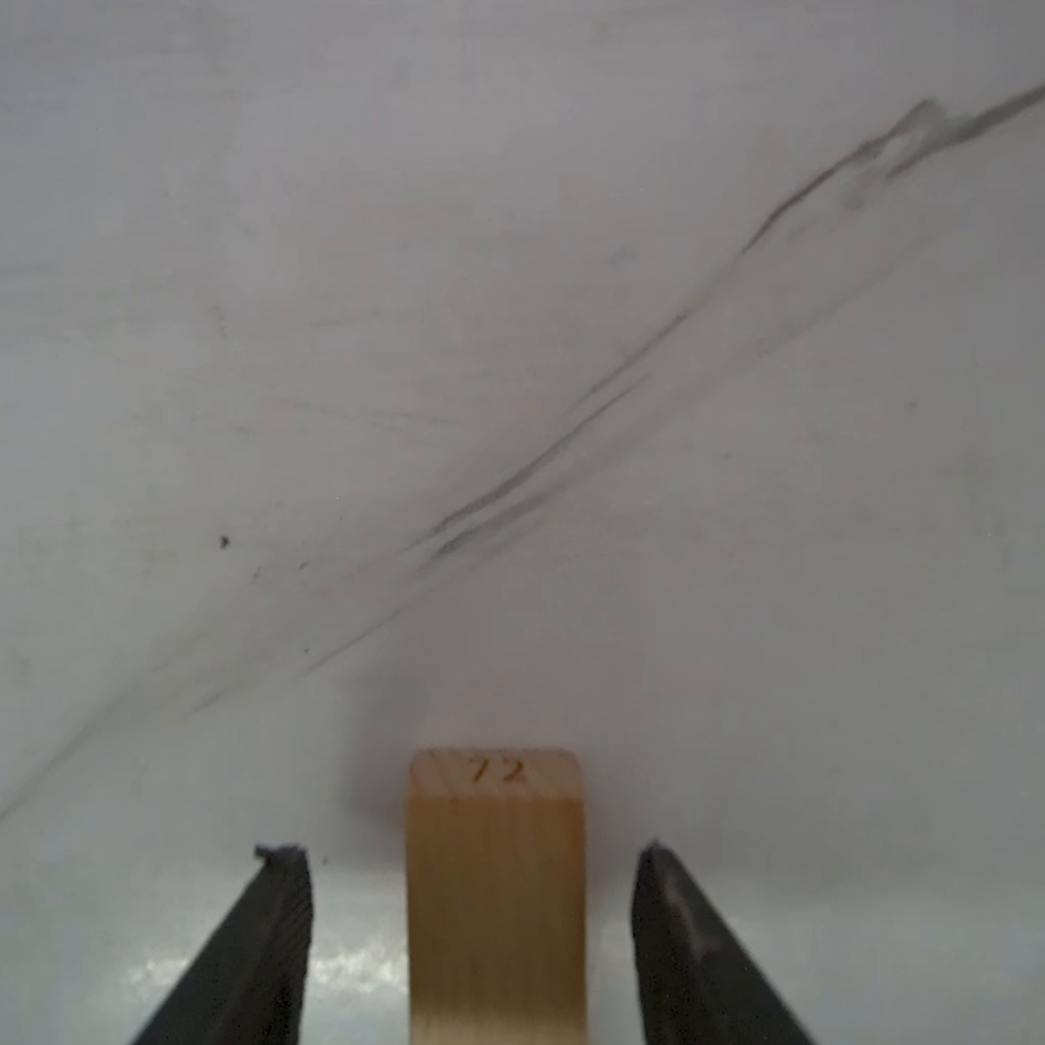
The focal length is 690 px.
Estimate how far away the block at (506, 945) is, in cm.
9.5
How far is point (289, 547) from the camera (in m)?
0.107
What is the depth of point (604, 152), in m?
0.102
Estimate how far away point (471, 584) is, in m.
0.106
